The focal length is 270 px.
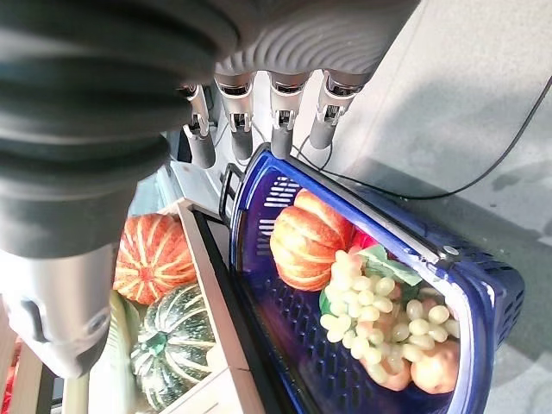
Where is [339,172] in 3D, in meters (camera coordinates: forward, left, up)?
(0.800, -0.226, 0.150)

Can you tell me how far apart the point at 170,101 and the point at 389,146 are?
700 mm

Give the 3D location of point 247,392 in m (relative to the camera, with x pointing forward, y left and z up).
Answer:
(0.384, 0.021, -0.236)

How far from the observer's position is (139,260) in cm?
57.3

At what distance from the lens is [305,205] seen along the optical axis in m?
0.496

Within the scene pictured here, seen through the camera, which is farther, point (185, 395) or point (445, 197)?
point (445, 197)

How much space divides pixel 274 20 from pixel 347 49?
31mm

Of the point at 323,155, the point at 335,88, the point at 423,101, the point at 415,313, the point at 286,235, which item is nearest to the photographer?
the point at 335,88

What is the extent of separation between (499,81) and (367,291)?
47.0cm

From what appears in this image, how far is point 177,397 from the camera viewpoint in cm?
43.3

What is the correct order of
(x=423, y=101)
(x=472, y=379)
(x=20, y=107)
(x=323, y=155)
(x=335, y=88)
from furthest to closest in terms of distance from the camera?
1. (x=323, y=155)
2. (x=423, y=101)
3. (x=472, y=379)
4. (x=335, y=88)
5. (x=20, y=107)

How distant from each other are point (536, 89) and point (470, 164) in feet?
0.490

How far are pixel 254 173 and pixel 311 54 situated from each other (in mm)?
437

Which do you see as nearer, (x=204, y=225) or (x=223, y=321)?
(x=223, y=321)

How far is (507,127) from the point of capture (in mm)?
483

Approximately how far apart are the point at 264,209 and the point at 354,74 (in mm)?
486

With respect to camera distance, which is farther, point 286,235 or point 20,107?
point 286,235

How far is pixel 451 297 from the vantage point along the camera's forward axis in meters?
0.226

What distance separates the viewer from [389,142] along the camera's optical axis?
660 millimetres

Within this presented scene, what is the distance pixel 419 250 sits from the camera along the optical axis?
23.6 centimetres

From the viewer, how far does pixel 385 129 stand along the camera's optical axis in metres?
0.671

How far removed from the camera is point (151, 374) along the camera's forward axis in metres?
0.479

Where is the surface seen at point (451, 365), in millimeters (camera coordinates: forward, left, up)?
(358, -246, -185)
